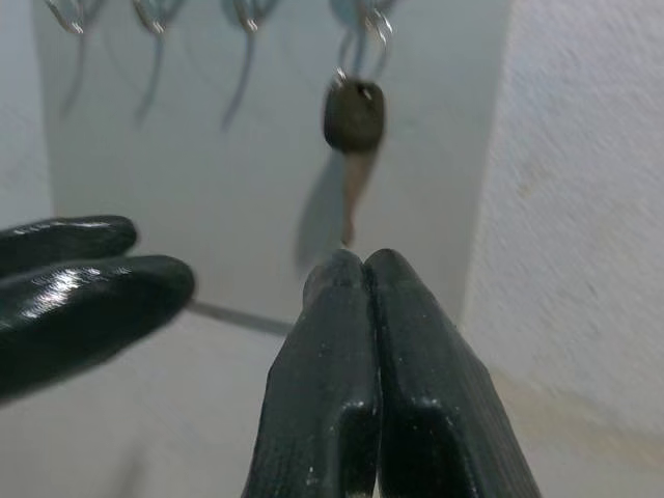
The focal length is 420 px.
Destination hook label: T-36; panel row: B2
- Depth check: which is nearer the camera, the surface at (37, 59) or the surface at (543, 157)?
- The surface at (543, 157).
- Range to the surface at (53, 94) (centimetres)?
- 27.6 centimetres.
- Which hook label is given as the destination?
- The destination hook label is T-36.
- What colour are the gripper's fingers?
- Black
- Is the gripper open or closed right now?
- The gripper is open, with a gap between its fingers on the left and those in the middle.
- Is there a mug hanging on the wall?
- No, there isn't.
